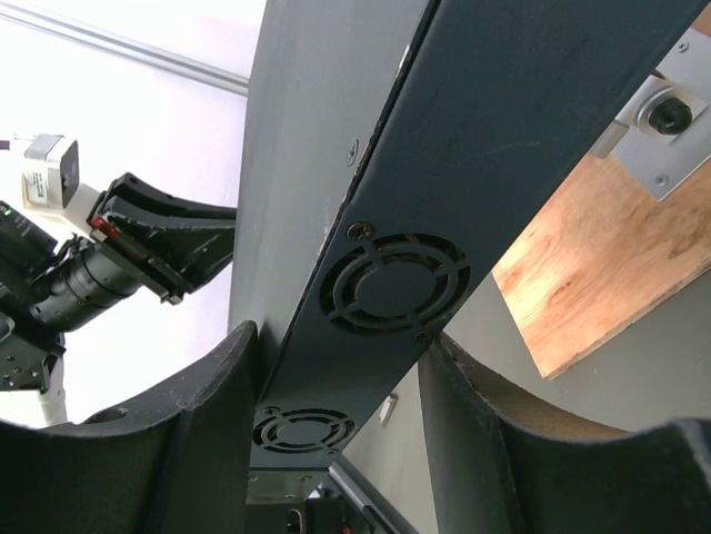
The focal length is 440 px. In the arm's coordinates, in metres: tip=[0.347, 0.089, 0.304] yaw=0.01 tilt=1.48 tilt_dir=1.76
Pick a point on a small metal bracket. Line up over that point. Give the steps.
Small metal bracket: pixel (660, 160)
Where the gripper would land: (344, 329)
Error right in the image ≈ 0.011 m
Error up in the image ≈ 0.182 m
Image right, in the arm's axes = (cos(yaw), sin(yaw)) = (cos(0.01), sin(0.01)) = (1.000, 0.010)
Image up, in the arm's axes = (-sin(yaw), cos(yaw)) = (-0.010, 1.000)
Move = error right × image right + error up × image up = 0.011 × (1.000, 0.010) + 0.182 × (-0.010, 1.000) = (0.009, 0.182) m
Target = tip + move = (0.347, 0.089) + (0.009, 0.182) = (0.356, 0.271) m
Distance to move = √(0.009² + 0.182²) = 0.182 m
Lined up before moving (within 0.02 m)? 0.182 ≥ 0.02, so no
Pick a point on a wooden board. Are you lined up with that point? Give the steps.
Wooden board: pixel (606, 250)
Where the gripper would land: (344, 329)
Error right in the image ≈ -0.055 m (measured in the arm's xy plane; from this camera angle, the point appears right of the landing spot)
Error up in the image ≈ 0.137 m
Image right, in the arm's axes = (cos(yaw), sin(yaw)) = (cos(0.01), sin(0.01)) = (1.000, 0.010)
Image up, in the arm's axes = (-sin(yaw), cos(yaw)) = (-0.010, 1.000)
Move = error right × image right + error up × image up = -0.055 × (1.000, 0.010) + 0.137 × (-0.010, 1.000) = (-0.056, 0.136) m
Target = tip + move = (0.347, 0.089) + (-0.056, 0.136) = (0.291, 0.225) m
Distance to move = √((-0.056)² + 0.136²) = 0.147 m
Lined up (within 0.02 m)? 0.147 ≥ 0.02, so no
